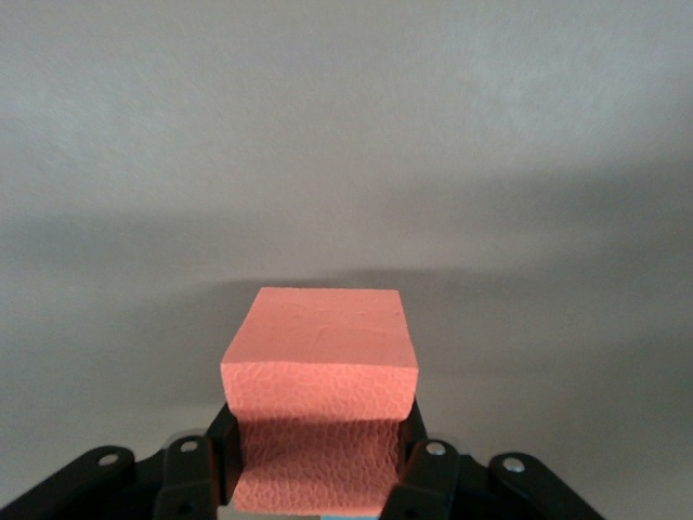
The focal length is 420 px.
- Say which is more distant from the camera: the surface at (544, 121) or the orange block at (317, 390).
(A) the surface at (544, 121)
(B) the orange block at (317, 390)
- A
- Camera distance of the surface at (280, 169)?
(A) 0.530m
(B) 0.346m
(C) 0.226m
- C
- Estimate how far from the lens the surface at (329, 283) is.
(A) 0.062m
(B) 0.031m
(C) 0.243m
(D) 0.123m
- C
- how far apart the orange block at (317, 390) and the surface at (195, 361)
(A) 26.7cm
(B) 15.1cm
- B
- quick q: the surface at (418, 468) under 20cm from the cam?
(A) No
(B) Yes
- B
